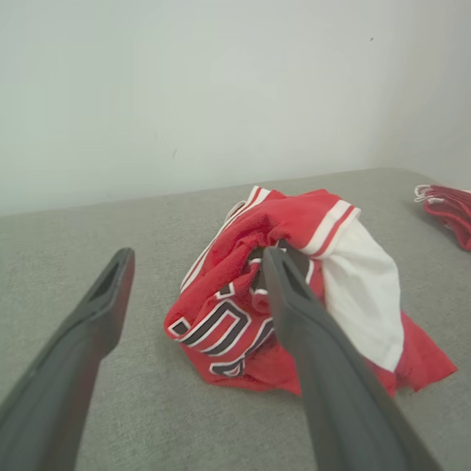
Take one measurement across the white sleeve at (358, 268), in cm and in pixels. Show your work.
Real span ≈ 9.2 cm
Endpoints: (353, 220), (370, 359)
Apparent span = sqrt((370 - 353)^2 + (359 - 220)^2) = 140 px
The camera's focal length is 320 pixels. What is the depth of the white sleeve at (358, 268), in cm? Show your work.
Distance = focal length * real span / apparent span = 320 * 9.2 / 140 = 21.0 cm
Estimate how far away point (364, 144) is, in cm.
73.2
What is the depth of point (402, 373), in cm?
21.7
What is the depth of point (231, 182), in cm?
65.8
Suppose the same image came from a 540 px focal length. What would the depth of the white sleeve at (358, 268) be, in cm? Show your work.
Distance = focal length * real span / apparent span = 540 * 9.2 / 140 = 35.5 cm
